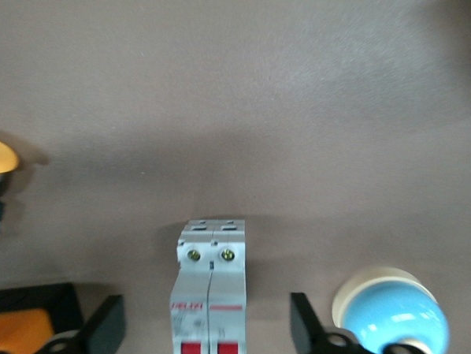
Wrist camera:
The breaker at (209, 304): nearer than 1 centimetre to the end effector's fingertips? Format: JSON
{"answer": false}
